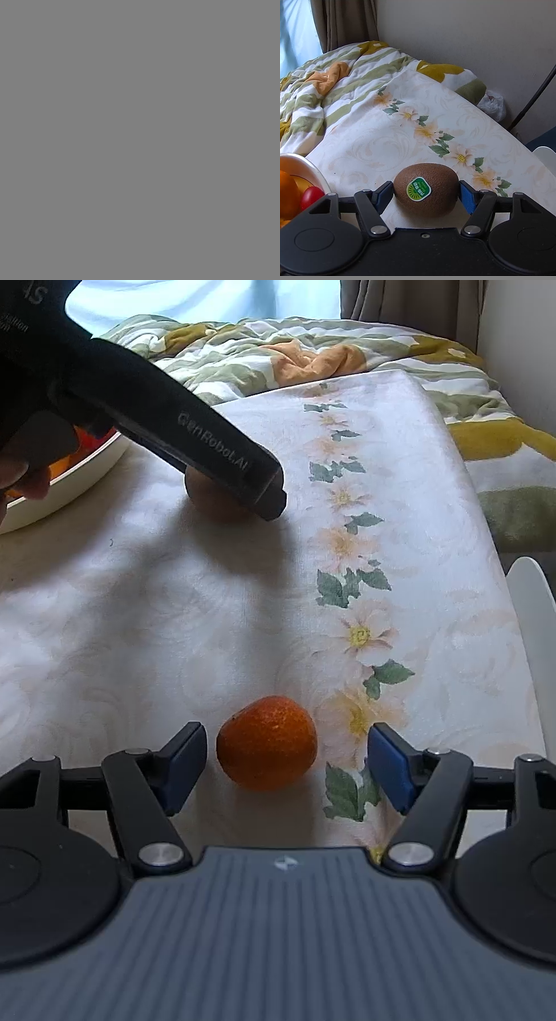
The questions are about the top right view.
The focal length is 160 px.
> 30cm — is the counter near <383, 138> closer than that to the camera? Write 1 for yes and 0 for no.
1
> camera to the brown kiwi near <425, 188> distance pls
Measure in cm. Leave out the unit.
12.2
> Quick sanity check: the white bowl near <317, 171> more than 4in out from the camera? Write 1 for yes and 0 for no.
1
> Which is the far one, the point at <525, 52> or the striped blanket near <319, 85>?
striped blanket near <319, 85>
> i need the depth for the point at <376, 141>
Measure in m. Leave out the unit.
0.198
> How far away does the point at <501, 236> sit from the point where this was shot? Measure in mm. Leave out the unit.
46
